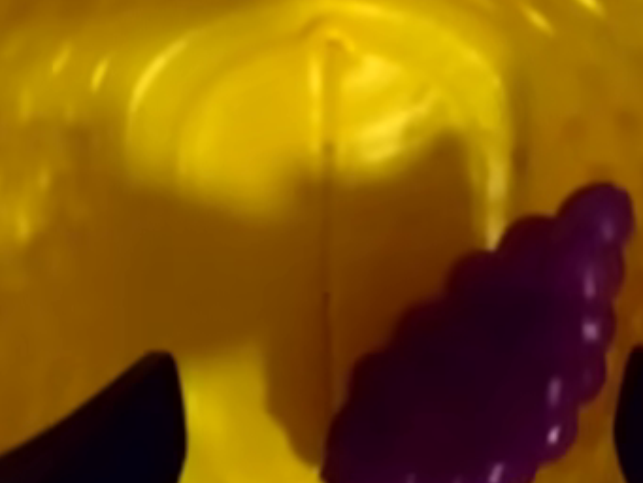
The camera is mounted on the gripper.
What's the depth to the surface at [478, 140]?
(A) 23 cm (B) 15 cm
(A)
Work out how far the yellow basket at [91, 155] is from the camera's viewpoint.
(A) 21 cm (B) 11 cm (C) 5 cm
(A)
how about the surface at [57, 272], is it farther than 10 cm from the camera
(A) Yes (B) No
(A)
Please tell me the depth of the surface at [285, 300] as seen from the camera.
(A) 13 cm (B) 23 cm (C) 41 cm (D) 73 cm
(B)
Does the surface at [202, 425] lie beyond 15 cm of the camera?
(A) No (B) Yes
(B)
